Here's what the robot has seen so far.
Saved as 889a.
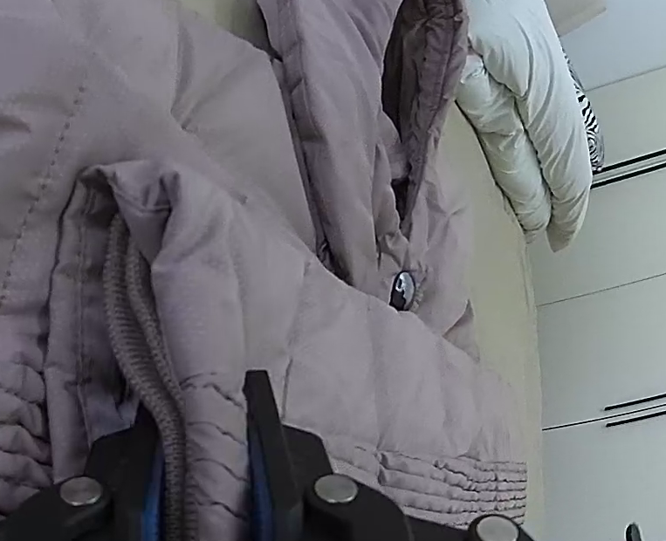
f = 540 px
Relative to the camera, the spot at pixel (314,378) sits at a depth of 15.8cm.
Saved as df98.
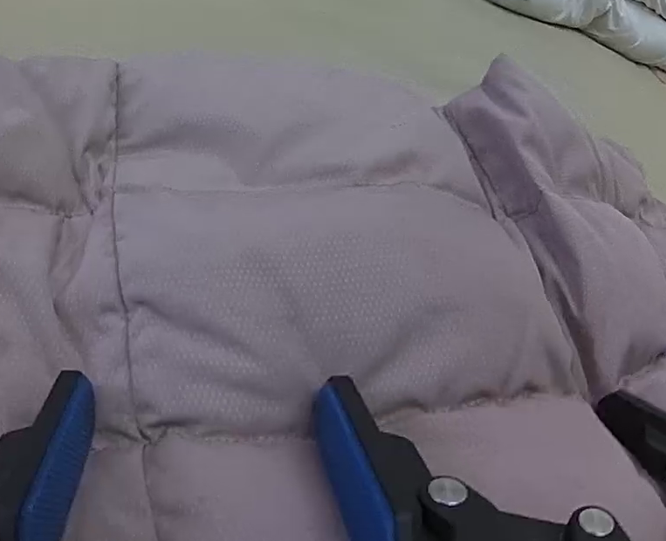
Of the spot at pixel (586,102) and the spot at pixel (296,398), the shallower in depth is the spot at pixel (296,398).
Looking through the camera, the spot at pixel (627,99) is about 70.1cm away.
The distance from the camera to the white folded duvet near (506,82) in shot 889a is 93.9cm.
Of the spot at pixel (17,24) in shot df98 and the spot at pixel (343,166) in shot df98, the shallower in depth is the spot at pixel (343,166) in shot df98.
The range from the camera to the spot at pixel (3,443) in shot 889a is 8.5cm.
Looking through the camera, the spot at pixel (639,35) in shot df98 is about 84.9cm away.
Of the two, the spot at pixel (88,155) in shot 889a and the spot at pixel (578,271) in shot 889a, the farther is the spot at pixel (578,271) in shot 889a.
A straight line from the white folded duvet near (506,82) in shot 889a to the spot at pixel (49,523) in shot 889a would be 102.5cm long.
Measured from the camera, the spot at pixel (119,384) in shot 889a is 10.2cm away.
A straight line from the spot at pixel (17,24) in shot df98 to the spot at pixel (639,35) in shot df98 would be 102.6cm long.
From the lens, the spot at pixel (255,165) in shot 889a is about 20.7cm away.
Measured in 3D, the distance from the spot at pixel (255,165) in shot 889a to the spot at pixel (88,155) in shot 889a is 10.4cm.
